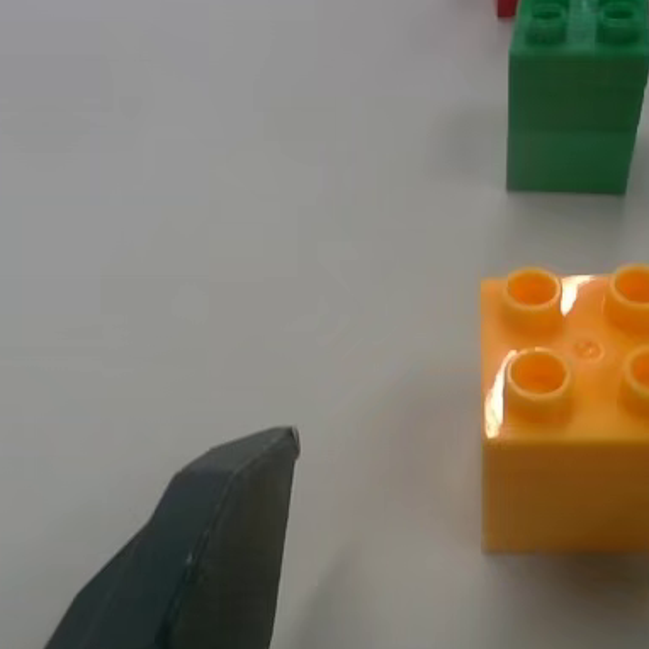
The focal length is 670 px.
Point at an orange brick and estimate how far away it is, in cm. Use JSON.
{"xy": [598, 411], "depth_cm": 8.9}
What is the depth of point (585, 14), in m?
0.156
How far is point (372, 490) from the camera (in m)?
0.123
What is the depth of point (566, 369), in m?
0.088
